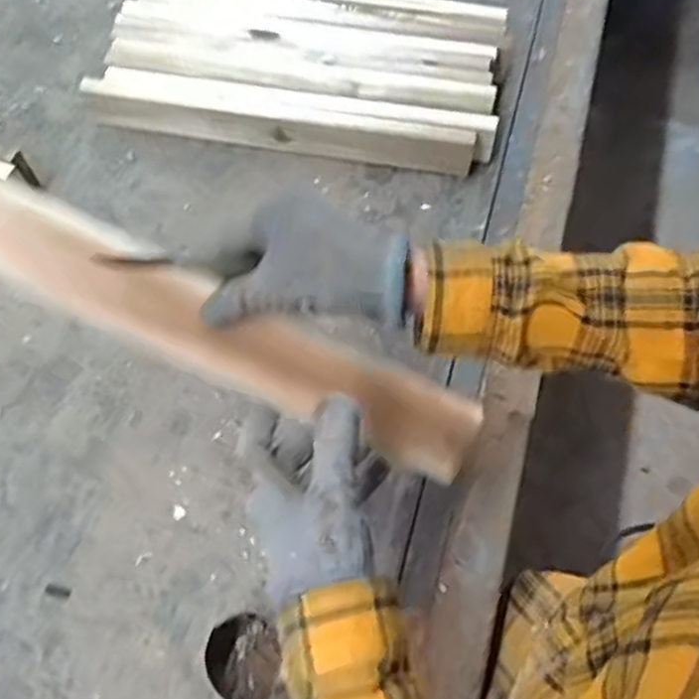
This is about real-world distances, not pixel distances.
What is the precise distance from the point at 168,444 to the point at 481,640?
0.28 metres

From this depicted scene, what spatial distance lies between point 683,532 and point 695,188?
1.56m

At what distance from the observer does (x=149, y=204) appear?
0.63m

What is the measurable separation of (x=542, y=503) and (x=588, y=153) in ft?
2.74

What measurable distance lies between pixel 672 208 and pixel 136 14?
1.39m

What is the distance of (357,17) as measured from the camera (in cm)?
64.5

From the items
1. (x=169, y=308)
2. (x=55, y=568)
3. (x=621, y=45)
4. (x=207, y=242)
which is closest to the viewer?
(x=169, y=308)

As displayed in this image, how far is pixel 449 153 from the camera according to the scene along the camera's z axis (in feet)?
1.99

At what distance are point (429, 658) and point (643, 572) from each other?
0.18 meters

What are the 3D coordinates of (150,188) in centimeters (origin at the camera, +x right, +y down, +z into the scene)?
(-18.7, -15.1, 63.1)

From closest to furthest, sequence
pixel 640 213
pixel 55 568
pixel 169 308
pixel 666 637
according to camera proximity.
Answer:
pixel 666 637, pixel 169 308, pixel 55 568, pixel 640 213

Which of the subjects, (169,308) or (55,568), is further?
(55,568)

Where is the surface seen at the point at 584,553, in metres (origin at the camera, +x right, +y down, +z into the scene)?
(0.479, 0.416, 1.391)

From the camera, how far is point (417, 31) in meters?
0.64

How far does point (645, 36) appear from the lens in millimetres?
1819

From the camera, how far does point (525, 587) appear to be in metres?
0.51

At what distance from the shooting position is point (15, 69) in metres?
0.68

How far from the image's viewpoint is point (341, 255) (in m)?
0.35

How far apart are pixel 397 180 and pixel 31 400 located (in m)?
0.37

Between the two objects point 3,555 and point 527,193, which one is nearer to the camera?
point 3,555

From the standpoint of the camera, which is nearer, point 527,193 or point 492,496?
point 492,496

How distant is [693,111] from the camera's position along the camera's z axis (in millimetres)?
1789

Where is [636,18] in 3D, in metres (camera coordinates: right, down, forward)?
(0.790, -0.910, 1.837)
